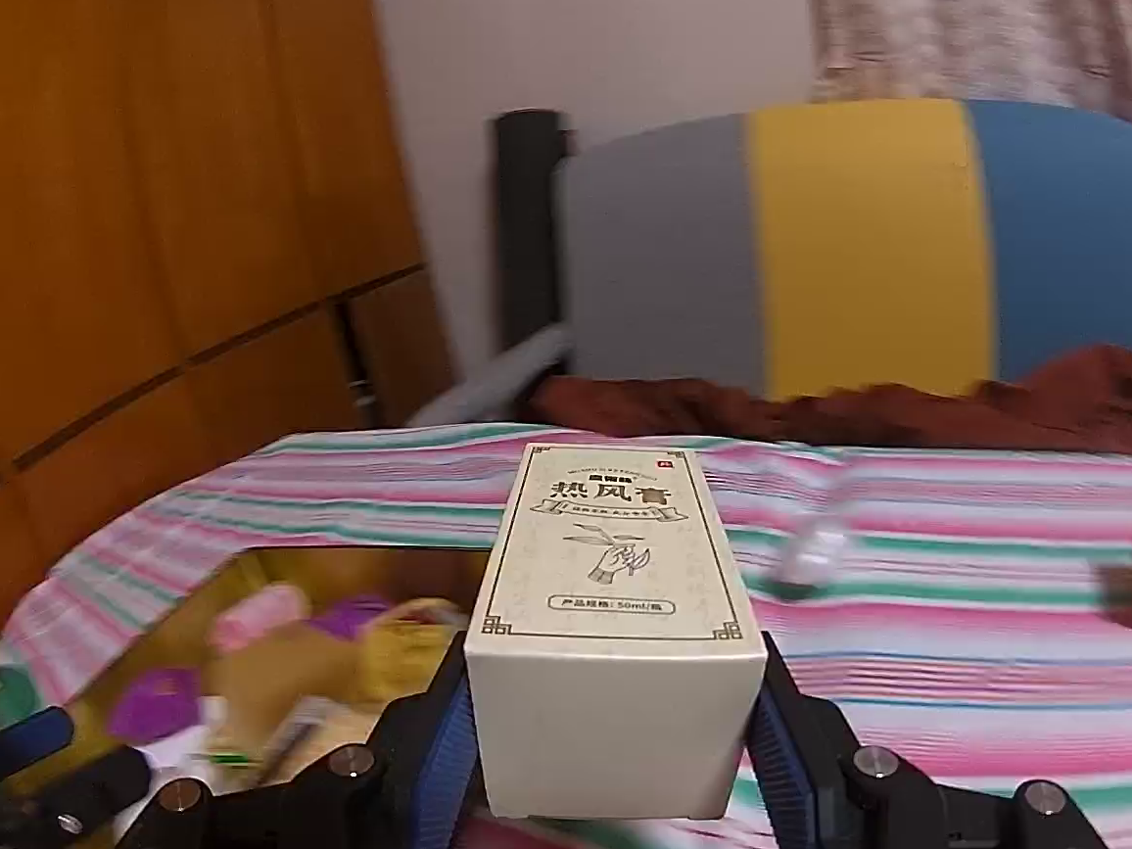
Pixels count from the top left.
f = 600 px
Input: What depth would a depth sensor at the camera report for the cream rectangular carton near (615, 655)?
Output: 96 mm
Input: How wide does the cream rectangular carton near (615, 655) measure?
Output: 51 mm
